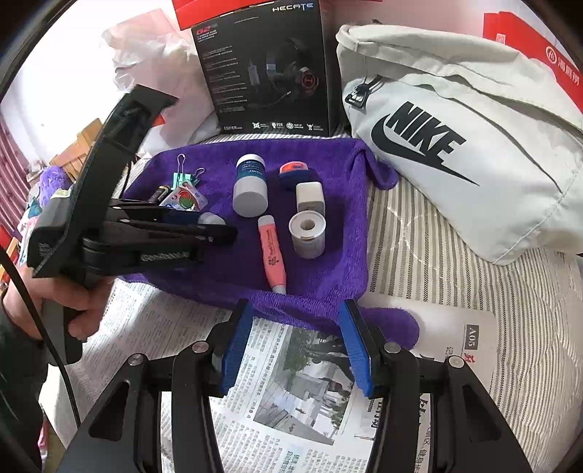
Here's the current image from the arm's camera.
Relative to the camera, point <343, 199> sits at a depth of 0.23 metres.
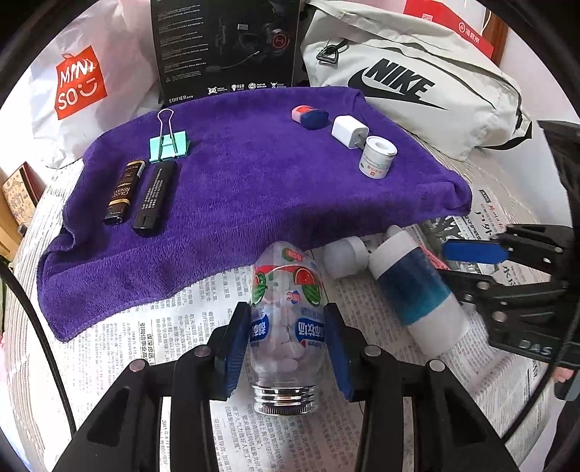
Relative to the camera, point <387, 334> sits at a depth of 0.12 metres.
